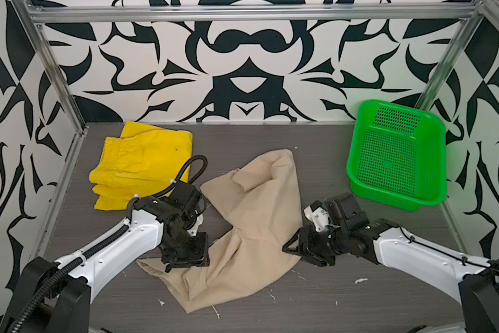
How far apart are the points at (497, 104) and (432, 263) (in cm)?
60.9
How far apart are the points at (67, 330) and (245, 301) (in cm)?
47.7
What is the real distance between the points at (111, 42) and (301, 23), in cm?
55.6
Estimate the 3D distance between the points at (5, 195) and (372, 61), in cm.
111.7
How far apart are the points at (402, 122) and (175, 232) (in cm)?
90.6
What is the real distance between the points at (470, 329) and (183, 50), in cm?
94.5
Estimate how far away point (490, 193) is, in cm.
92.1
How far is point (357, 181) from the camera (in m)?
0.980
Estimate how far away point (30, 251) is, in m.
0.987
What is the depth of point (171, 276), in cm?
82.1
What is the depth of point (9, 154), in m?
0.902
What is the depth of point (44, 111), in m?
1.071
